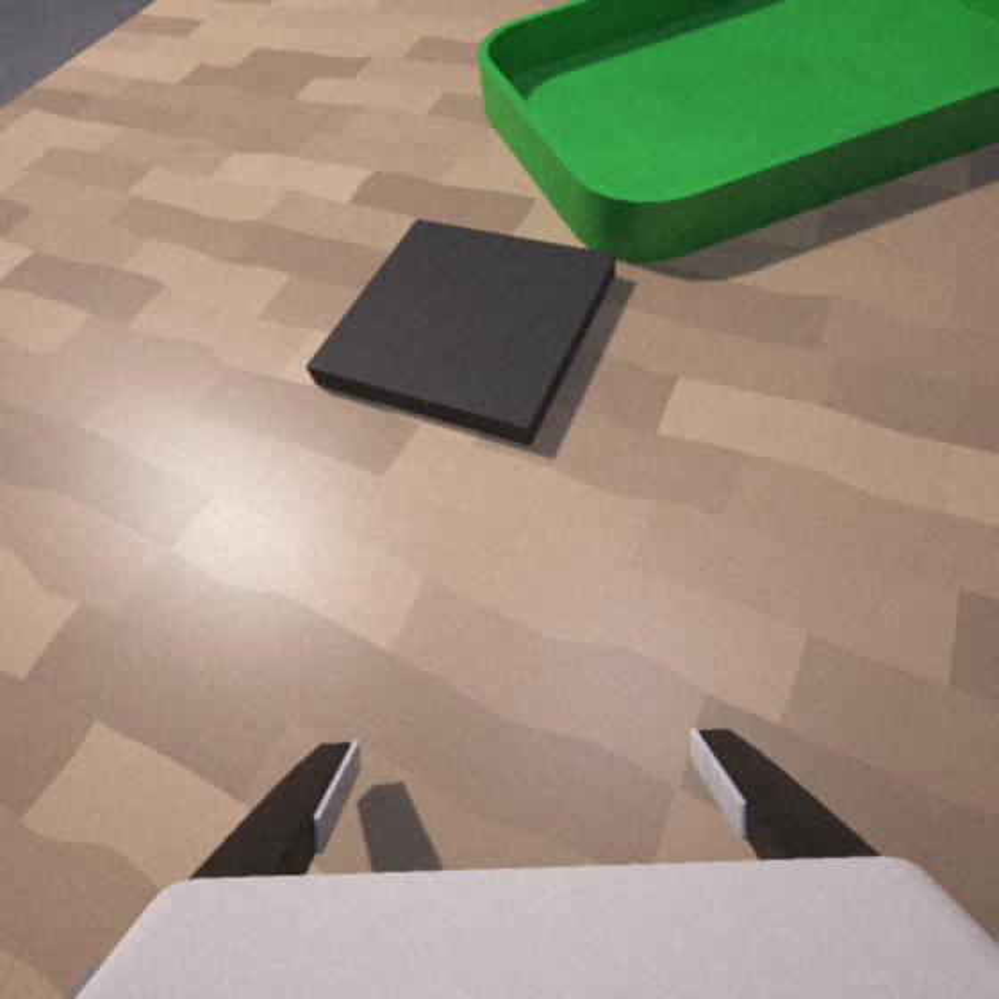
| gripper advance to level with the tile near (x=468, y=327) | 65 mm |
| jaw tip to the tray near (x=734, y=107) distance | 235 mm |
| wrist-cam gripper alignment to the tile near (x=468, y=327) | 15 mm to the left; 94 mm up |
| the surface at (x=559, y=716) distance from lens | 128 mm |
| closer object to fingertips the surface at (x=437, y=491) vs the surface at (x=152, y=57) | The surface at (x=437, y=491) |
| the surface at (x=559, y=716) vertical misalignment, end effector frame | 3 mm up |
